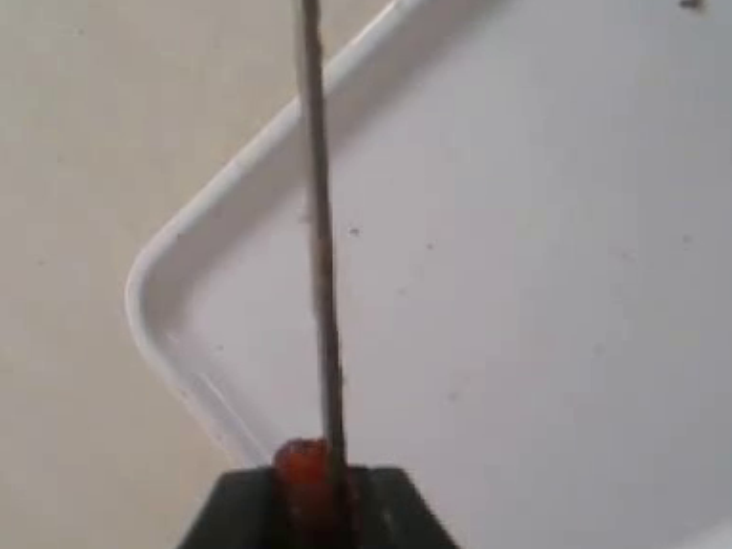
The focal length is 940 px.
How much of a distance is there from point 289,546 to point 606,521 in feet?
0.681

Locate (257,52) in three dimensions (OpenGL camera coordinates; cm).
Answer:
(-3.3, 6.8, -28.6)

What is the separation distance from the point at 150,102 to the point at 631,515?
19.8cm

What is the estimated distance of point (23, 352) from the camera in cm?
35.1

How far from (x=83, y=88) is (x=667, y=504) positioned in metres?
0.225

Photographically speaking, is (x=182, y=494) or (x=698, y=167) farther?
(x=182, y=494)

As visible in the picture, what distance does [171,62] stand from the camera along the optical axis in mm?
296

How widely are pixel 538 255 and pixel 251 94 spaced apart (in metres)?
0.100

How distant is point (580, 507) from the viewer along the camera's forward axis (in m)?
0.295

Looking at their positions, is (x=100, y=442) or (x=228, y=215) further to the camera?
(x=100, y=442)

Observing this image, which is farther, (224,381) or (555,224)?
(224,381)

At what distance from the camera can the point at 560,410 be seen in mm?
288

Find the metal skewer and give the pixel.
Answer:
(314, 161)

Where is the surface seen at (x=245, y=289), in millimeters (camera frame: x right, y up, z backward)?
(-40, -5, -311)

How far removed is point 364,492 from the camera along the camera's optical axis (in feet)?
0.349

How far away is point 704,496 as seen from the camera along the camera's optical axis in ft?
0.923

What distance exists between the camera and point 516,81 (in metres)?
0.264

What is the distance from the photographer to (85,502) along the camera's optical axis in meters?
0.363
